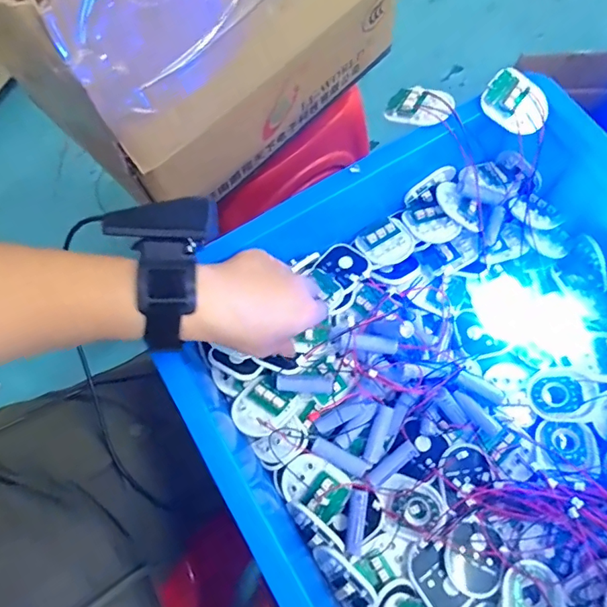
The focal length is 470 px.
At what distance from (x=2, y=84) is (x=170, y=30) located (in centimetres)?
115.3

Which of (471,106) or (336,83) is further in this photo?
(336,83)

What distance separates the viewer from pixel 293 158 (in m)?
0.58

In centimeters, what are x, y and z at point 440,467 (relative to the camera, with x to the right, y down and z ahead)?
(12.0, 14.3, 41.0)

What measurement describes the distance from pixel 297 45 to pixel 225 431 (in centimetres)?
34.1

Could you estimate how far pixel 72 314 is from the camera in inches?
11.79

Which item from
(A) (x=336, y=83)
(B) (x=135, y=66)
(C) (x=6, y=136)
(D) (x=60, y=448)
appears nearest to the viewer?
(B) (x=135, y=66)

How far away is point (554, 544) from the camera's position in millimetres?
386

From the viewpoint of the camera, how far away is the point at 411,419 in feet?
1.38

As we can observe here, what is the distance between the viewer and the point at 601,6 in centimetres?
115.3

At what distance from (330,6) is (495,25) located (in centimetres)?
103.2

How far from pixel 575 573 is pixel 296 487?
23.3cm

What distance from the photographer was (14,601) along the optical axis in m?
0.28

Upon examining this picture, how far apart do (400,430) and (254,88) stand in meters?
0.33

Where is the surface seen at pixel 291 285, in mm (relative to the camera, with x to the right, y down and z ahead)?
(-9, -13, 347)

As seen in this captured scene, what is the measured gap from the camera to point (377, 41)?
0.51m

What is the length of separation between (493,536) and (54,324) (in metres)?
0.37

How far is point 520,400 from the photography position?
17.05 inches

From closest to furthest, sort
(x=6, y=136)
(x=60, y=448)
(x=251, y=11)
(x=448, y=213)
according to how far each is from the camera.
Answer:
(x=251, y=11), (x=60, y=448), (x=448, y=213), (x=6, y=136)

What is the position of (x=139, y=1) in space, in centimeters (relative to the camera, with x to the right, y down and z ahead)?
(-10.3, -19.1, 30.5)

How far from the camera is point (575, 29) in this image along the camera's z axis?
1159mm

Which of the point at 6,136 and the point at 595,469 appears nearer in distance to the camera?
the point at 595,469
